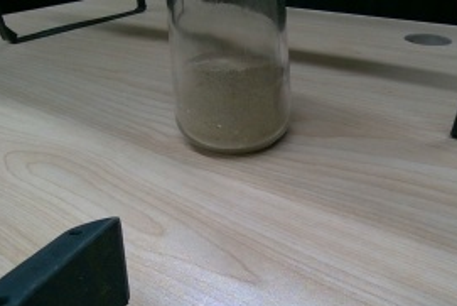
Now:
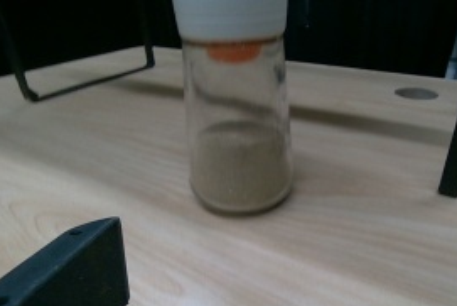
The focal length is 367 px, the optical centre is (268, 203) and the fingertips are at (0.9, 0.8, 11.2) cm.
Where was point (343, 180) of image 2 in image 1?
[346, 121]
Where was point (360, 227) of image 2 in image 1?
[363, 170]
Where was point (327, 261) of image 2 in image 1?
[327, 203]
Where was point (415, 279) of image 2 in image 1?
[424, 223]
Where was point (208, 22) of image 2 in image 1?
out of view
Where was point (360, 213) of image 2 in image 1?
[364, 156]
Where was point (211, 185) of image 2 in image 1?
[199, 121]
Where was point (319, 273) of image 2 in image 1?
[317, 215]
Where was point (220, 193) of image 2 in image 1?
[208, 130]
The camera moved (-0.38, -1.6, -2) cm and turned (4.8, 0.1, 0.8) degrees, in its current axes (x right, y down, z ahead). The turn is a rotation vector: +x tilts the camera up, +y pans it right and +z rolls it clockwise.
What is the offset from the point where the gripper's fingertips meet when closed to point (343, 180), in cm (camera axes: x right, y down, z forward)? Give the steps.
Same point in image 1: (346, 121)
Lens distortion: small
Corrected for the turn = (346, 121) rotated by (-4.8, -0.1, -0.8) degrees = (343, 152)
Shift in y = 152 − 180 = -28 px
Pixels from centre = 152 − 203 = -51 px
Depth = (focal length × move down − pixels from centre × move ahead) / shift = (367 × (-1.6) − (-51) × (-2)) / (-28) = (-587.2 − 102) / (-28) = -689.2 / (-28) = 24.6 cm
Right of the camera = (x − centre x) × depth / focal length = (343 − 268) × 24.6 / 367 = 5.0 cm
Down from the camera = (y − centre y) × depth / focal length = (180 − 203) × 24.6 / 367 = -1.5 cm
From the fingertips = (right, down, depth) − fingertips = (5.0, -1.5, 24.6) − (0.9, 0.8, 11.2) = (4.1, -2.3, 13.4) cm
Is that point where the fingertips would close? no
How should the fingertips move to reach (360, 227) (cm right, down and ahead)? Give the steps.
Same point in image 1: (363, 170)
Lens distortion: small
Corrected for the turn = (363, 170) rotated by (-4.8, -0.1, -0.8) degrees = (362, 200)
Shift in y = 200 − 227 = -27 px
Pixels from centre = 200 − 203 = -3 px
Depth = (focal length × move down − pixels from centre × move ahead) / shift = (367 × (-1.6) − (-3) × (-2)) / (-27) = (-587.2 − 6) / (-27) = -593.2 / (-27) = 22.0 cm
Right of the camera = (x − centre x) × depth / focal length = (360 − 268) × 22.0 / 367 = 5.5 cm
Down from the camera = (y − centre y) × depth / focal length = (227 − 203) × 22.0 / 367 = 1.4 cm
From the fingertips = (right, down, depth) − fingertips = (5.5, 1.4, 22.0) − (0.9, 0.8, 11.2) = (4.6, 0.6, 10.8) cm
Is that point where the fingertips would close? no
